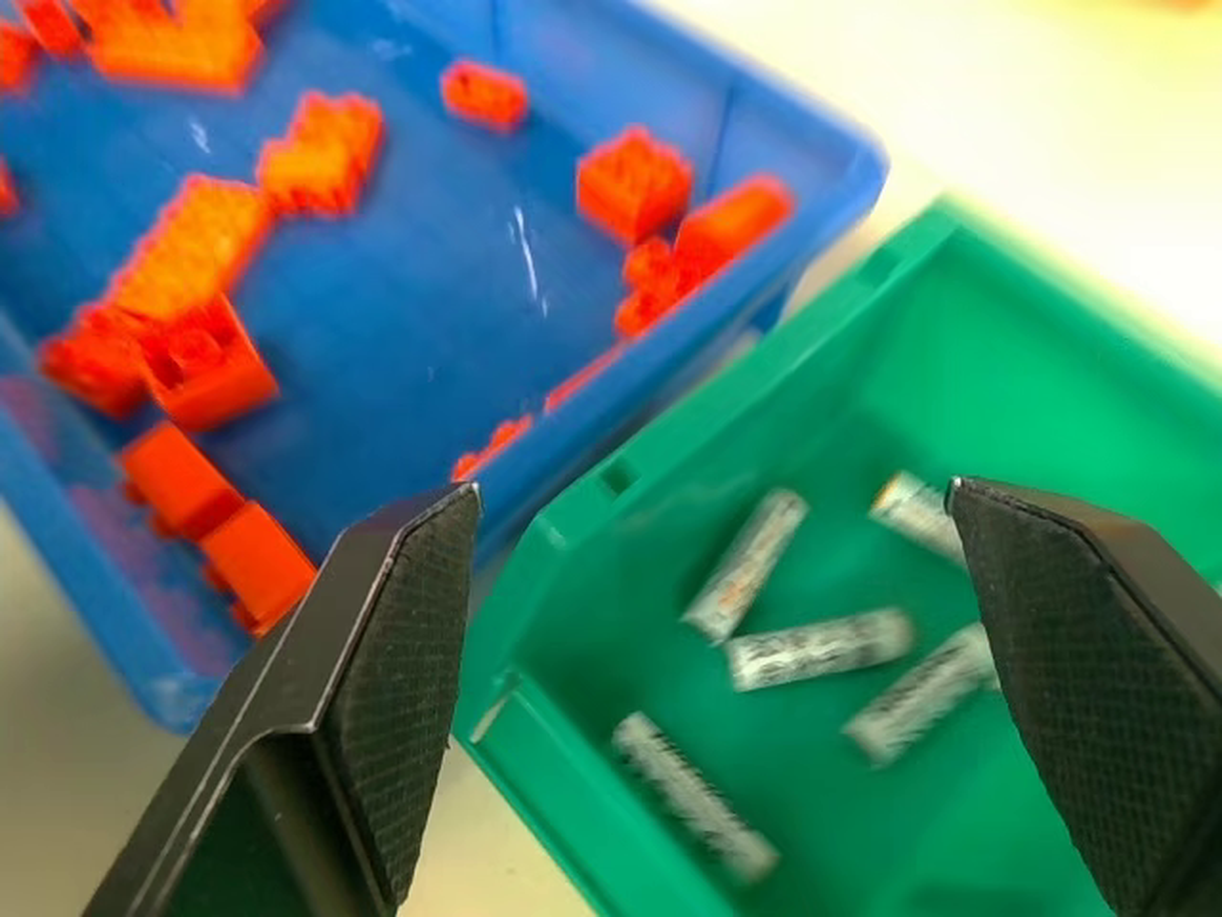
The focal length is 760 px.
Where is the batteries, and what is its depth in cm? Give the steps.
Position in the image: (820, 648)
Opposite edges: (732, 666), (913, 631)
Span in pixels = sqrt((913 - 732)^2 + (666 - 631)^2) = 184 px
Real span: about 5.3 cm
Distance = focal length * real span / span in pixels = 760 * 5.3 / 184 = 21.9 cm
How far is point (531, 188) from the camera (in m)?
0.290
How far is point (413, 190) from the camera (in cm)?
29.0
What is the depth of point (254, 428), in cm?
23.2
